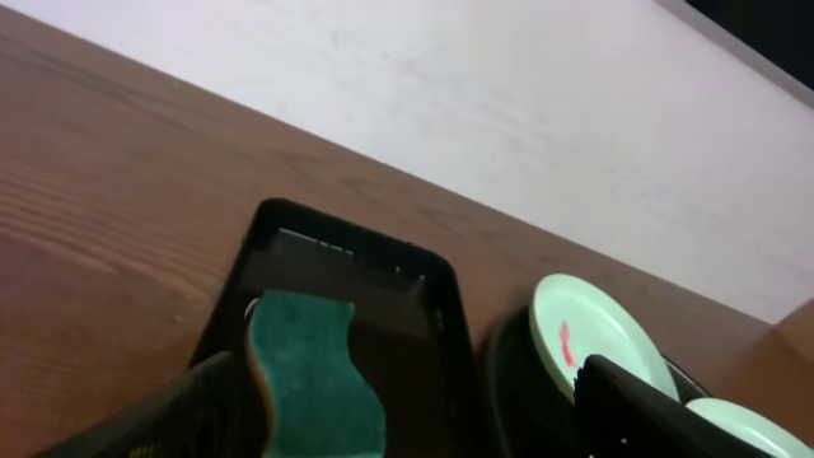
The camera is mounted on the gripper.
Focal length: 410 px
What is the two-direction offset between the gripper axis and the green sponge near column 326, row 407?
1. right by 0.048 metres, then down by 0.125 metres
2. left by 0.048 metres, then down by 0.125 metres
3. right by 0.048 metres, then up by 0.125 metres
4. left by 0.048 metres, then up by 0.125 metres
2

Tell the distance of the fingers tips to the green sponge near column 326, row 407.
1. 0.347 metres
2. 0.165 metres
2

